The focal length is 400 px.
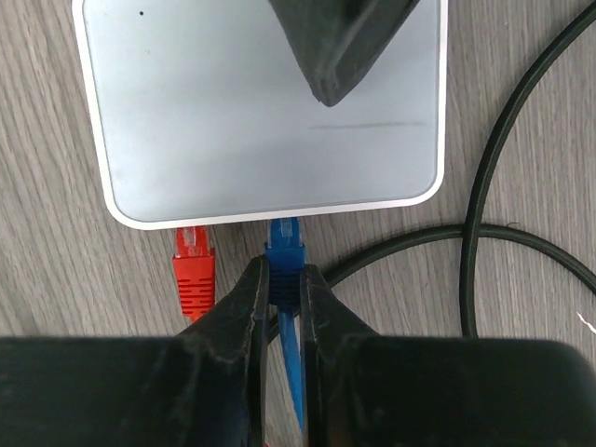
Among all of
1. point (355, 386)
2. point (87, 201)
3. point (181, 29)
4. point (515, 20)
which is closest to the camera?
point (355, 386)

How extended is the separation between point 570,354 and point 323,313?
0.06m

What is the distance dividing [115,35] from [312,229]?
9.6cm

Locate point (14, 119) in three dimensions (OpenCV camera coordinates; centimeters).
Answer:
(-9.7, -3.5, 13.5)

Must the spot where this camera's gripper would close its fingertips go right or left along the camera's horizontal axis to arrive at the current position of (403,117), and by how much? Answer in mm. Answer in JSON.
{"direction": "right", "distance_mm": 36}

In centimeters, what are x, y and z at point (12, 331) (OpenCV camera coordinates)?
(-10.6, 4.0, 14.7)

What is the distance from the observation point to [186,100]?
0.359 feet

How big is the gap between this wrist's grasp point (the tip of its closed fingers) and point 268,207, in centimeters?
3.6

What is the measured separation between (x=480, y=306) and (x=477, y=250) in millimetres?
27

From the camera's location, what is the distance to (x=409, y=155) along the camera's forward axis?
0.404ft

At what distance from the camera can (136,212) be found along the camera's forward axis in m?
0.12

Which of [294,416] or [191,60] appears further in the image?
[294,416]

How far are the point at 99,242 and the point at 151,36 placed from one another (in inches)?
3.12

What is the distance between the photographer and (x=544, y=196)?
0.19 meters

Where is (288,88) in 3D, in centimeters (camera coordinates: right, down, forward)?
(-0.3, -3.8, 11.3)

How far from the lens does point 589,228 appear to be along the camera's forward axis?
0.19 m

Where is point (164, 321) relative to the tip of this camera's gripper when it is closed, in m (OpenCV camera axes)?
(-0.048, 0.021, 0.009)

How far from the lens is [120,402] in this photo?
0.03 metres

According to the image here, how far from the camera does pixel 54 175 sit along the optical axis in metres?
0.14

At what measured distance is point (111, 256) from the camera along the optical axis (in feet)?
0.49

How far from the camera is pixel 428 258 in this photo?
0.18 m

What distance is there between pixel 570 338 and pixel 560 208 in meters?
0.07

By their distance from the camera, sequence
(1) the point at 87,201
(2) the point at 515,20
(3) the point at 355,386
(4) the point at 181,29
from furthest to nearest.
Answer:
(2) the point at 515,20, (1) the point at 87,201, (4) the point at 181,29, (3) the point at 355,386

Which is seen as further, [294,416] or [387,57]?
[294,416]

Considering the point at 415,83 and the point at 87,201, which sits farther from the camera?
the point at 87,201

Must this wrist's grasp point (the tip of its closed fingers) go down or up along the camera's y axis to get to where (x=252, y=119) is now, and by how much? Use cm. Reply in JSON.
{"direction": "up", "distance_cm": 4.7}

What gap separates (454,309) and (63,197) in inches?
6.66
